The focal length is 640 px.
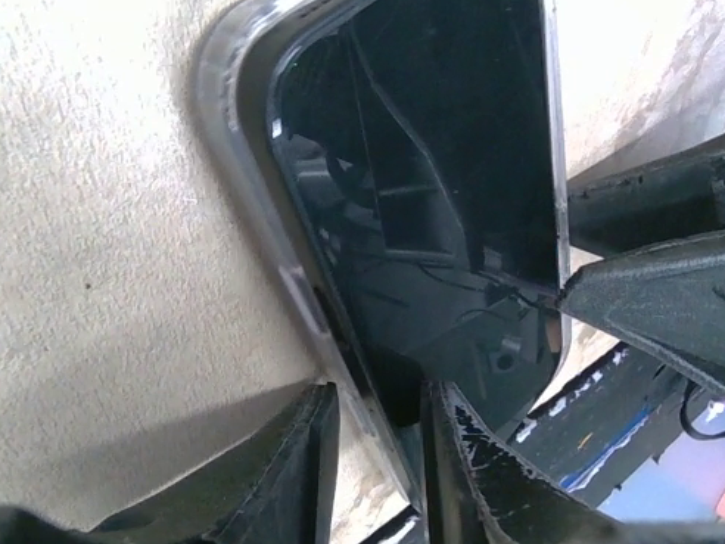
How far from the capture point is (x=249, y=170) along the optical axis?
0.341 feet

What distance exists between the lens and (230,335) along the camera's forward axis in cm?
12.8

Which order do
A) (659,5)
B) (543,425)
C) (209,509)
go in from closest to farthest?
(209,509)
(659,5)
(543,425)

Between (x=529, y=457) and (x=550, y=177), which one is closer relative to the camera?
(x=550, y=177)

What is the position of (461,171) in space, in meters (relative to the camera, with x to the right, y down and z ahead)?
(0.020, -0.020, 0.126)

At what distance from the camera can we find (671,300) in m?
0.14

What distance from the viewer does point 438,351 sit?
0.14 m

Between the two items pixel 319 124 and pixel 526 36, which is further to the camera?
pixel 526 36

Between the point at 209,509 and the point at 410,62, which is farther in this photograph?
the point at 410,62

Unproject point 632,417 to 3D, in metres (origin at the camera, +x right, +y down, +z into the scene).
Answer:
(0.136, 0.073, 0.305)

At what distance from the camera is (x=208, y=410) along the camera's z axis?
13.4 cm

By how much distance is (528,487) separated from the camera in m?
0.08

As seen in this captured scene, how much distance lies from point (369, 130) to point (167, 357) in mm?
56

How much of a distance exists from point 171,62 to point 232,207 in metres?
0.03

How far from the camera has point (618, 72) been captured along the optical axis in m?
0.17

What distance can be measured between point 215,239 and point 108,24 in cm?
3.9

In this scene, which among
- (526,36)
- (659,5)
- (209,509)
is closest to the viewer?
(209,509)

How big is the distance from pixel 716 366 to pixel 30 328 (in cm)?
15.2

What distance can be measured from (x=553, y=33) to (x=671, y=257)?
56 millimetres

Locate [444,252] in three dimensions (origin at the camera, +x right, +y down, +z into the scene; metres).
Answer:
(0.017, -0.004, 0.132)

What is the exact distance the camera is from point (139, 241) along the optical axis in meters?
0.11

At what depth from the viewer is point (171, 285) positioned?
0.12 metres

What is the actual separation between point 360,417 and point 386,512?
0.07 meters
